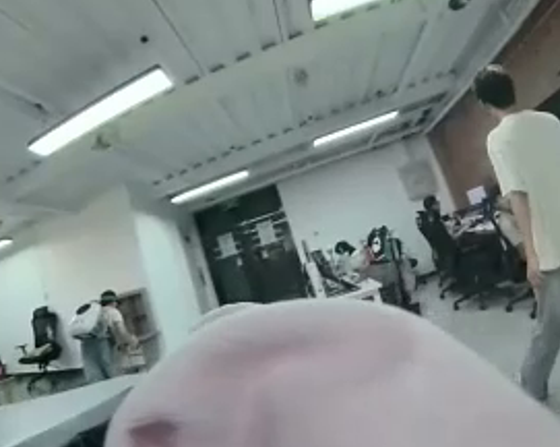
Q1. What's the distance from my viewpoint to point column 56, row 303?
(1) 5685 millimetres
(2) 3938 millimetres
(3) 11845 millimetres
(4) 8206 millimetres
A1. 2

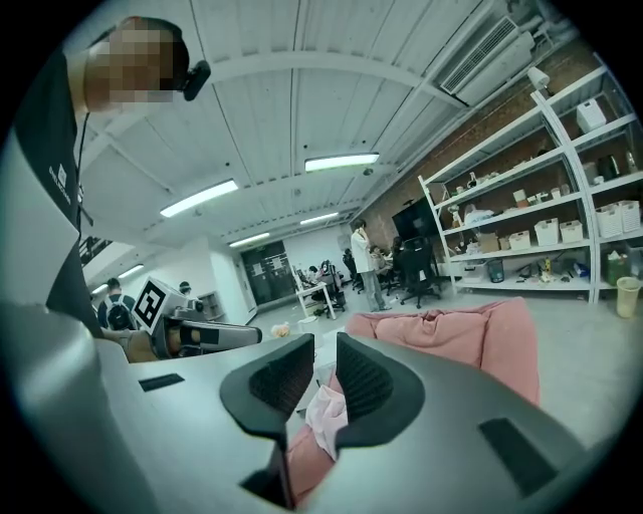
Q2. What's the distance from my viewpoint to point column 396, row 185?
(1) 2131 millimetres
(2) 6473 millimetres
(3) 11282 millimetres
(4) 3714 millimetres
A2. 4

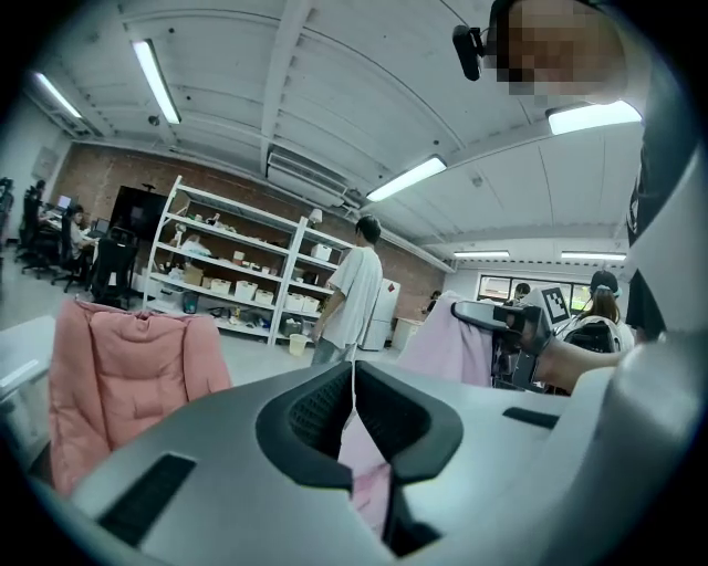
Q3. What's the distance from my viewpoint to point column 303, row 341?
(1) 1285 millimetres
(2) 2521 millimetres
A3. 2

